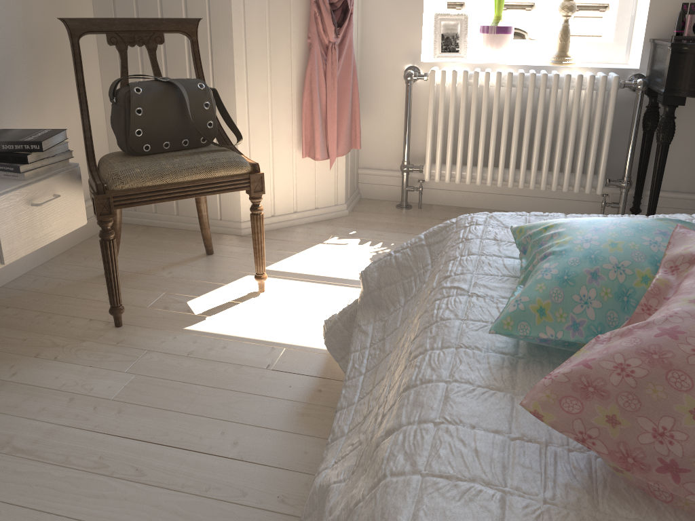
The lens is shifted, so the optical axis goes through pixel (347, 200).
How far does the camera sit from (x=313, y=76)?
2.46 meters

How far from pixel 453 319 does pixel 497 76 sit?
1914 mm

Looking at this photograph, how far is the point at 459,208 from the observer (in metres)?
2.94

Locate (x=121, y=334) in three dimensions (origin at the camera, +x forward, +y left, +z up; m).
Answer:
(1.78, 0.67, -0.40)

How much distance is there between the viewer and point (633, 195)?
2753mm

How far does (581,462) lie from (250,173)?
58.9 inches

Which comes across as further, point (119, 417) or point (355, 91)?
point (355, 91)

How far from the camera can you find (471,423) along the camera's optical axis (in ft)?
2.14

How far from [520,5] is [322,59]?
1065mm

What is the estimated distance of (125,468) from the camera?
127 cm

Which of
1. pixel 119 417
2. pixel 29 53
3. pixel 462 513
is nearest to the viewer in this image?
pixel 462 513

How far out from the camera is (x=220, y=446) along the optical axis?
1333mm

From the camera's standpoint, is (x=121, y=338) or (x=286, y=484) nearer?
(x=286, y=484)

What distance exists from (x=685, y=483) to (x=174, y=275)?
6.18 ft

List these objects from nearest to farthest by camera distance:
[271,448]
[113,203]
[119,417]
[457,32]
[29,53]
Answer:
[271,448] < [119,417] < [113,203] < [29,53] < [457,32]

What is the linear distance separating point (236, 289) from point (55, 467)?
0.88 m

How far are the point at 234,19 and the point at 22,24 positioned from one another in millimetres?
736

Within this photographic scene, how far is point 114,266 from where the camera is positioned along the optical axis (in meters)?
1.77

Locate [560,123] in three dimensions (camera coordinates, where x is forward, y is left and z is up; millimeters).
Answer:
(2590, -923, 334)

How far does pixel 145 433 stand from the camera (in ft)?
4.50

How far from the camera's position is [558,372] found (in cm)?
61

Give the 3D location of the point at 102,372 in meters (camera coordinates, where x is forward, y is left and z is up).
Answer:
(1.60, 0.65, -0.46)

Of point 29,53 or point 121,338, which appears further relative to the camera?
point 29,53
